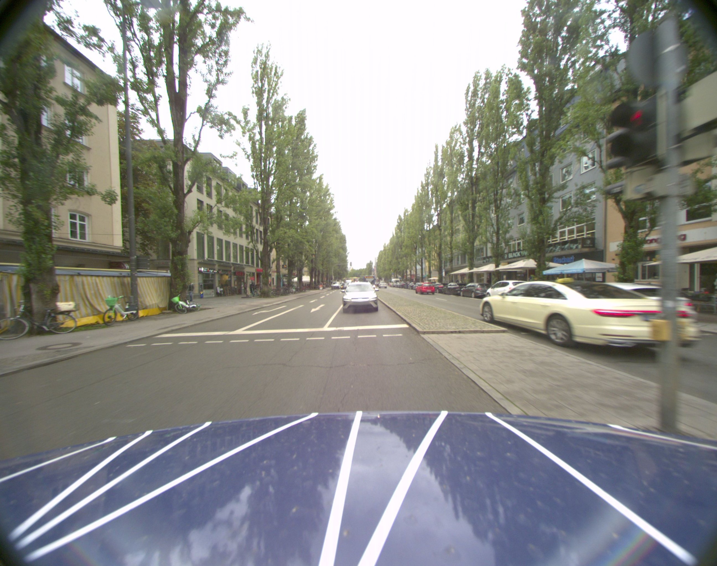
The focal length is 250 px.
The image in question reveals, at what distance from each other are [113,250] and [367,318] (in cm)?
1930

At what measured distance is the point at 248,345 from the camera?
23.3 ft

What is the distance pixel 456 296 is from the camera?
27055 millimetres

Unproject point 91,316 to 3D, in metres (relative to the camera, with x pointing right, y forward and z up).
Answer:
(-10.86, 10.17, -1.24)

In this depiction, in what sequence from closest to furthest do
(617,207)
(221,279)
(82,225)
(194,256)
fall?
(617,207)
(82,225)
(194,256)
(221,279)

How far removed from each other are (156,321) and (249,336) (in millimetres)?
6836

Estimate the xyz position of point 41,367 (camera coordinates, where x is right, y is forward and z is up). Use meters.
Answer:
(-7.19, 5.68, -1.84)

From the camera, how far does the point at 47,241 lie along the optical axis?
8308 mm

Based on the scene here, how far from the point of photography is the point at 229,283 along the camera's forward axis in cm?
3757

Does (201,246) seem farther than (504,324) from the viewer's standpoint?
Yes

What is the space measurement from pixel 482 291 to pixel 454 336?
57.5 feet

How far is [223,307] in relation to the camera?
1797cm

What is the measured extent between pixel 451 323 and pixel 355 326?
3394mm

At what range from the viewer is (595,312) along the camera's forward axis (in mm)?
4826

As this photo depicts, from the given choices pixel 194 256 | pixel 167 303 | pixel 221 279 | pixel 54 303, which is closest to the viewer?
pixel 54 303

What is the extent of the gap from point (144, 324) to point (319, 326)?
7.82 meters

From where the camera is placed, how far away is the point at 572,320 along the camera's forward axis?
5.22 metres

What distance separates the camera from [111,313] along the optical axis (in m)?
9.81

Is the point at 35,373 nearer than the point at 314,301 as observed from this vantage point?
Yes

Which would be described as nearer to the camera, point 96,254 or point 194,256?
point 96,254

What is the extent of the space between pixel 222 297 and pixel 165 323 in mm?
20145

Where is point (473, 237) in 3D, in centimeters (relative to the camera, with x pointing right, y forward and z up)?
(1521, 3372, 643)

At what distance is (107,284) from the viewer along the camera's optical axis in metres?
11.1
